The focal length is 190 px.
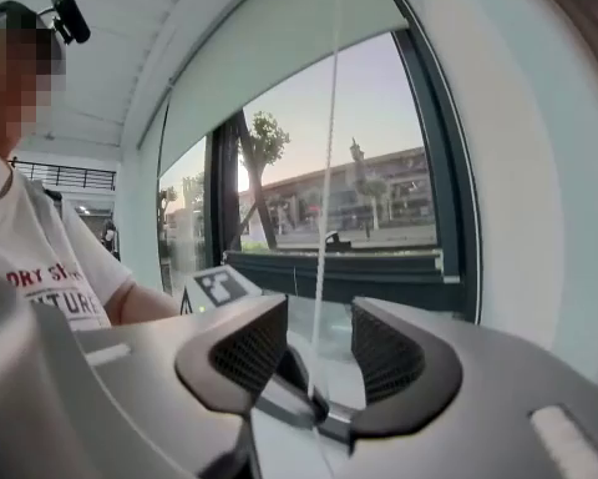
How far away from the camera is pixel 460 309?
31.0cm

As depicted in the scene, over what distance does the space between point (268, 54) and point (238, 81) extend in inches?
7.13

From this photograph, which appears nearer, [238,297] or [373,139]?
[238,297]

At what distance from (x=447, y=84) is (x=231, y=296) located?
515 mm

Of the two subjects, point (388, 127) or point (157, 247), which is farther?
point (157, 247)

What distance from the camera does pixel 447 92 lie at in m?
0.226

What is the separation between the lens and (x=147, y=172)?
1625 millimetres

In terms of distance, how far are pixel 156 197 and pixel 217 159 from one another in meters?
0.971

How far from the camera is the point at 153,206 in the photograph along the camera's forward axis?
1.377 m

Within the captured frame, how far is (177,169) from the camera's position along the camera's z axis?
103.6 centimetres

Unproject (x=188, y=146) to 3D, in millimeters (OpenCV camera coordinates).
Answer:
(-635, -496, 907)

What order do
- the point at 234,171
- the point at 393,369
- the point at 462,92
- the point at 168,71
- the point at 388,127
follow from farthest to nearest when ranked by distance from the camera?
the point at 168,71 → the point at 234,171 → the point at 388,127 → the point at 462,92 → the point at 393,369

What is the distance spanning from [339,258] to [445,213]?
0.265 m

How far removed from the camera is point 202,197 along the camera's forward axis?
0.826 m

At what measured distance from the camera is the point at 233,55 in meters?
0.626

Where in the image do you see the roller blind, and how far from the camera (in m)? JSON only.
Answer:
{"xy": [278, 41], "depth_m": 0.464}

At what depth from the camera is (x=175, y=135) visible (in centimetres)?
106.4

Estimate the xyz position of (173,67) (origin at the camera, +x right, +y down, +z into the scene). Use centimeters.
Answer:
(-113.7, -138.9, 106.1)
